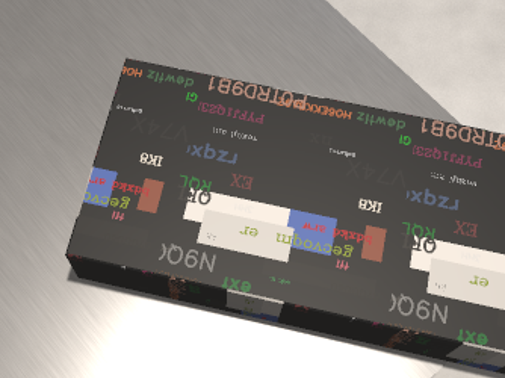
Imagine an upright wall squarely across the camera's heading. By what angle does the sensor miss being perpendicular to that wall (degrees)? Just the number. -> 22
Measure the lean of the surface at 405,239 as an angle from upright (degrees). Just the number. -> 90
